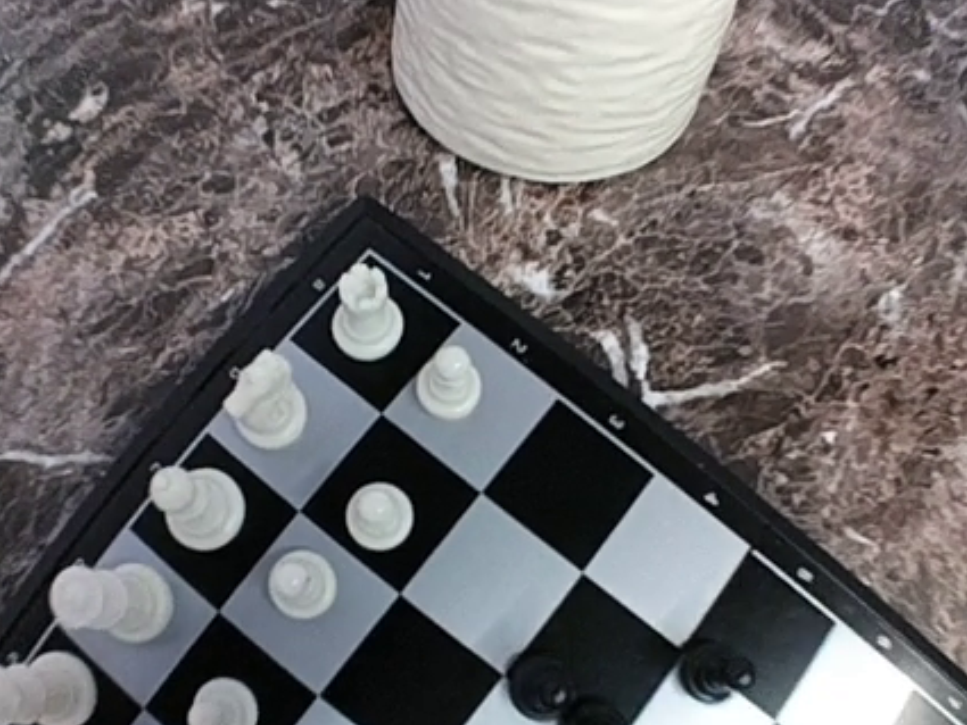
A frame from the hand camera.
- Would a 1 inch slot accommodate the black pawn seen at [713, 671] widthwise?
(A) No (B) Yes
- (B) Yes
